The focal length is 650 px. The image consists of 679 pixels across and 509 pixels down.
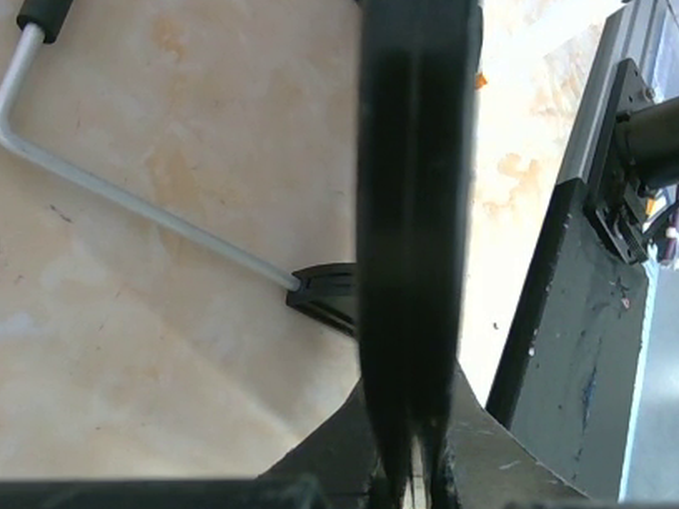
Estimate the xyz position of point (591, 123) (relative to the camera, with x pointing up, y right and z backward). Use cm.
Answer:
(9.6, 18.5, -46.6)

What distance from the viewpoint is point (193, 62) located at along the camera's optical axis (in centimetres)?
22.6

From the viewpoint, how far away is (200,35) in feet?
0.76

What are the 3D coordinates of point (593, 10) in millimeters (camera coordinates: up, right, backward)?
(60, 63, -157)

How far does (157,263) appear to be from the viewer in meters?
0.20

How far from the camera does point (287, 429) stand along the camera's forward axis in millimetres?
220

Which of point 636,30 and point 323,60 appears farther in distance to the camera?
point 636,30

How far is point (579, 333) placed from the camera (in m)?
0.38

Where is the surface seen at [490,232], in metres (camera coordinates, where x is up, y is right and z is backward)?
(0.012, 0.080, -0.339)

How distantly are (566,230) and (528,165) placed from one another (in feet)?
0.17

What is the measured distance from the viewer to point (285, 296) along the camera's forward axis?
232mm

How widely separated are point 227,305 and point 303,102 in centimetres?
9.0

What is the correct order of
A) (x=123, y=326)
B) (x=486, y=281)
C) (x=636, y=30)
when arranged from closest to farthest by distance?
(x=123, y=326) → (x=486, y=281) → (x=636, y=30)

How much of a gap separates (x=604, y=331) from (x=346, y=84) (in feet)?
0.79

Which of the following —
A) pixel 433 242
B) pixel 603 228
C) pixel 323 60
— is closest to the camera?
pixel 433 242

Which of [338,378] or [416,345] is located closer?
[416,345]

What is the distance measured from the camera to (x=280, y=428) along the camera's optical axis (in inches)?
8.57

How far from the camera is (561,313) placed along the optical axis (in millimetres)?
371

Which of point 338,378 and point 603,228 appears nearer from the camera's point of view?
point 338,378

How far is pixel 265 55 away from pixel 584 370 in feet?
0.84

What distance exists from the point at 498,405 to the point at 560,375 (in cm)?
6.0

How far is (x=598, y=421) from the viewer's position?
14.62 inches

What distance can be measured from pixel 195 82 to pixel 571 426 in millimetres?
267
